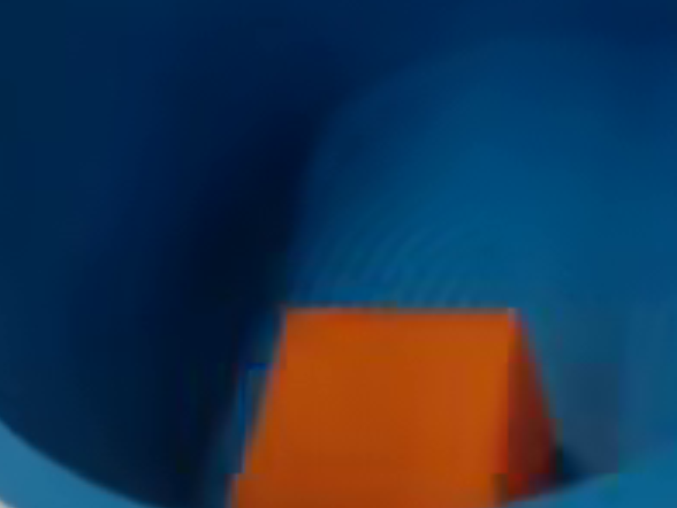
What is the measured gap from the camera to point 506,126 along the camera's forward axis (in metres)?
0.249

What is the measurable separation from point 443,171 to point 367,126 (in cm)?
2.2

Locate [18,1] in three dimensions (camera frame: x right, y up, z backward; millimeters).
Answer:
(-55, 44, -186)

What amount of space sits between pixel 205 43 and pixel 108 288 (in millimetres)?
56

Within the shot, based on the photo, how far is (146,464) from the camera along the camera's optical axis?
7.94 inches

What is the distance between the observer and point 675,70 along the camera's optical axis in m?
0.233

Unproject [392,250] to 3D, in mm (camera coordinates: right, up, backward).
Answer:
(12, 1, -245)

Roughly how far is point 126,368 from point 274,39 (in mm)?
80

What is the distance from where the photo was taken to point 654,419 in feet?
0.665

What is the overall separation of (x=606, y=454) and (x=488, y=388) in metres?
0.067

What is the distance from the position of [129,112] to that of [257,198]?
44 mm

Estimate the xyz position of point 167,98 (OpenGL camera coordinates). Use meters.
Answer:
(-0.035, 0.032, -0.219)

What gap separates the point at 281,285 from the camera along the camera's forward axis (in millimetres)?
245

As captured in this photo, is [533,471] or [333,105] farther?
[333,105]

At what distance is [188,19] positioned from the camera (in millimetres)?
217

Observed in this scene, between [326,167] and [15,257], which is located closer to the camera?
[15,257]

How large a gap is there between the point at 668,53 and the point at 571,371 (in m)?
0.077

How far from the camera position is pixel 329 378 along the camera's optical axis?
15.4cm

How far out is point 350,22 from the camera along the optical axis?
240 millimetres

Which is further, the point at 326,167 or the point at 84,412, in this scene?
the point at 326,167

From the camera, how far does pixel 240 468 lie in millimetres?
221
